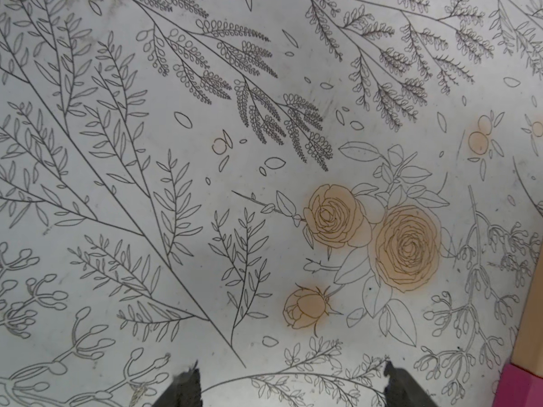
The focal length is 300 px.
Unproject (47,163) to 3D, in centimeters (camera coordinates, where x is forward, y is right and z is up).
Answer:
(11.0, -7.7, 1.3)

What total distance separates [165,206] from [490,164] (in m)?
0.16

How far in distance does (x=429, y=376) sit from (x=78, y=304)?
15.5 centimetres

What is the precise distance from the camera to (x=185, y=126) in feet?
0.40

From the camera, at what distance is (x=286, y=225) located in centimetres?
12.9

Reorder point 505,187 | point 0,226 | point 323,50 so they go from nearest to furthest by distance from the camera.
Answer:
point 0,226
point 323,50
point 505,187

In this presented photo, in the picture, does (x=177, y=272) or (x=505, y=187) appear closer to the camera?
(x=177, y=272)

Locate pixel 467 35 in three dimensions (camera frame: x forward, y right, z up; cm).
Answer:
(15.0, 9.9, 8.0)

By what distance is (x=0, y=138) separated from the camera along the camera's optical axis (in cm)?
10.7

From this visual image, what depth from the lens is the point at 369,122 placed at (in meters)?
0.14

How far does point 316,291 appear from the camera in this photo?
13.1 centimetres

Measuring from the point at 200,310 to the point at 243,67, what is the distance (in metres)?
0.09

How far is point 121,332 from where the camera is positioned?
11.5 cm

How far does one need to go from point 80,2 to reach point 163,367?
12.8cm

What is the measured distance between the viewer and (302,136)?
13.1cm

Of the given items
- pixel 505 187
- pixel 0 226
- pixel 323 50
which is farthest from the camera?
pixel 505 187

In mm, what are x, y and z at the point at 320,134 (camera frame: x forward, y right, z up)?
(133, 22, 28)

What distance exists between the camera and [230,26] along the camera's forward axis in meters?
0.12

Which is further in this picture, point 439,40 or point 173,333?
point 439,40

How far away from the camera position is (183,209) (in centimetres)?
12.0

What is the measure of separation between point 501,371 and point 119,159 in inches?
8.04

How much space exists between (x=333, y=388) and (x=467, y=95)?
0.482 ft
